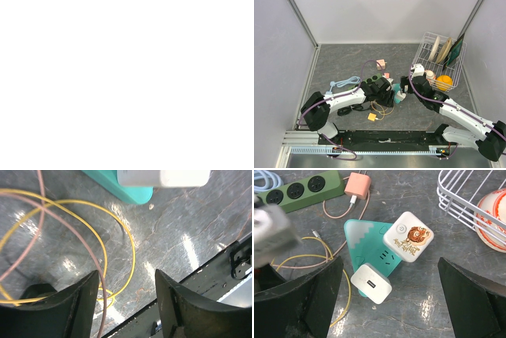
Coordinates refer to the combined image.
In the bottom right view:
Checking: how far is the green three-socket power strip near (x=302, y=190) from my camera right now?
The camera is 0.336 m from the green three-socket power strip near (x=302, y=190).
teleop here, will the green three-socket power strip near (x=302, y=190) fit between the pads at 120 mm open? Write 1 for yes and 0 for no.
1
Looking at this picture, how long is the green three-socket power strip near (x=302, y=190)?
I make the green three-socket power strip near (x=302, y=190) about 0.149 m.
